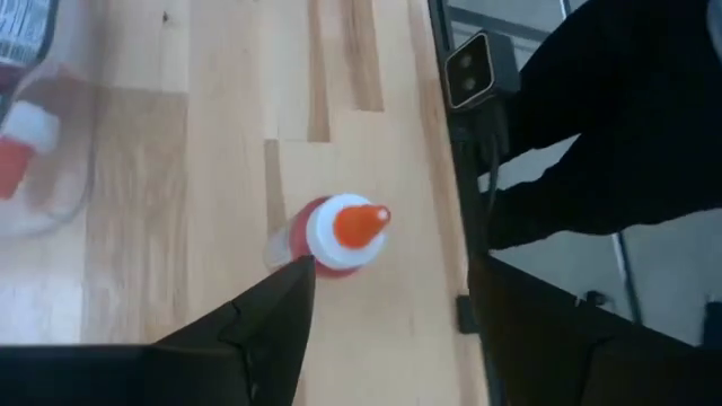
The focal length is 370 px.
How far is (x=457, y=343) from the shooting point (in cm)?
25.7

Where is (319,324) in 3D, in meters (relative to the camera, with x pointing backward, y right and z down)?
(-0.222, -0.026, 0.072)

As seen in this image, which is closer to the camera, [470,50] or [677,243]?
[470,50]

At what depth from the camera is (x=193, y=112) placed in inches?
8.66

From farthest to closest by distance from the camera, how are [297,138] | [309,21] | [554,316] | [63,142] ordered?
[309,21] > [297,138] > [63,142] > [554,316]

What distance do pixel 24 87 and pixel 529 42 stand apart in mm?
1625

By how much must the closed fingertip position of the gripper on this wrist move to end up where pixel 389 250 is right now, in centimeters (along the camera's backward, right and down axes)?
(-14.3, 0.8, 1.2)

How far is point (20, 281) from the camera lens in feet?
0.559

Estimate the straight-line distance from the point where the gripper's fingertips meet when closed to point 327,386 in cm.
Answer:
14.1

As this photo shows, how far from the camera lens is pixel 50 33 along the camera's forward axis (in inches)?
6.73

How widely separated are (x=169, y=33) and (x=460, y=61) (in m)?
0.198

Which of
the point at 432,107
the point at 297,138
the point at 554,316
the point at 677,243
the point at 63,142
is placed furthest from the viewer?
the point at 677,243

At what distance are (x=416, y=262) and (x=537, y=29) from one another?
5.198ft

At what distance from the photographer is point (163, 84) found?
0.217 m

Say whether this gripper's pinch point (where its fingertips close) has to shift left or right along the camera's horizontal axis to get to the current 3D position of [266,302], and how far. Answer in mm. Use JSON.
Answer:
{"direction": "left", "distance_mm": 29}

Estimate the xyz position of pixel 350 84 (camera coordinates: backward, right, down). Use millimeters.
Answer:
(-270, -10, -91)

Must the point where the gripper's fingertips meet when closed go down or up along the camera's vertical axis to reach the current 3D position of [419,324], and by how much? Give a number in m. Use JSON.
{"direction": "down", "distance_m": 0.061}

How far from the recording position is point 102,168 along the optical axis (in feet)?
0.637

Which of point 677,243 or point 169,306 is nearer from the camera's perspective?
point 169,306

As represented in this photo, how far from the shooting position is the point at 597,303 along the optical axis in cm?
130.5

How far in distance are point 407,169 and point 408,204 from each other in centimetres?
2.7

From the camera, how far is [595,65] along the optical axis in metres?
0.490

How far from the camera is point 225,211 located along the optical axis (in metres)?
0.215

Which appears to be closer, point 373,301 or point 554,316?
point 554,316

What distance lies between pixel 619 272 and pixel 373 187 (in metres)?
1.524

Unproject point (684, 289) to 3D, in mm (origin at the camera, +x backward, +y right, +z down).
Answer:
(-1521, 1352, 349)

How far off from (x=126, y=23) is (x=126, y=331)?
0.581 ft
